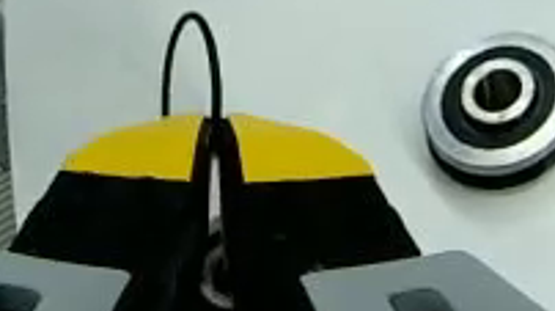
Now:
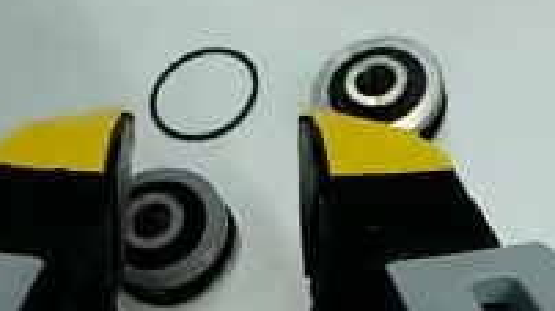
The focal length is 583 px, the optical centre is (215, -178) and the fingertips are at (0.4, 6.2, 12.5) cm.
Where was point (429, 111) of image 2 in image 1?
out of view
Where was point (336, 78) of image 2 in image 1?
[450, 88]
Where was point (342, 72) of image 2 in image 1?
[456, 81]
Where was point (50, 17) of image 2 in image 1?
[121, 22]
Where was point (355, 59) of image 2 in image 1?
[472, 63]
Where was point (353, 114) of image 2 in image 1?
[471, 134]
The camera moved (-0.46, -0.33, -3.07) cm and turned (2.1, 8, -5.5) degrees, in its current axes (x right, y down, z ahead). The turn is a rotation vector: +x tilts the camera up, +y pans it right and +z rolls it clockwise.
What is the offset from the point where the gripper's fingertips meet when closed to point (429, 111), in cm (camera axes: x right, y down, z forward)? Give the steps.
In image 1: out of view, so can't triangulate
Estimated depth ≈ 15.1 cm
Right of the camera ≈ 6.4 cm
Down from the camera ≈ 8.7 cm
Offset = (right, down, depth) - fingertips = (6.4, 8.7, 15.1) - (0.4, 6.2, 12.5) = (6.0, 2.5, 2.6) cm
Between the fingers? no
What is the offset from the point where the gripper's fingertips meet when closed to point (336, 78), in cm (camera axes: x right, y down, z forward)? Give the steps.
In image 1: (450, 88)
Lens distortion: too large to triangulate
Estimated depth ≈ 17.2 cm
Right of the camera ≈ 3.9 cm
Down from the camera ≈ 8.2 cm
Offset = (right, down, depth) - fingertips = (3.9, 8.2, 17.2) - (0.4, 6.2, 12.5) = (3.5, 2.0, 4.7) cm
Between the fingers? no
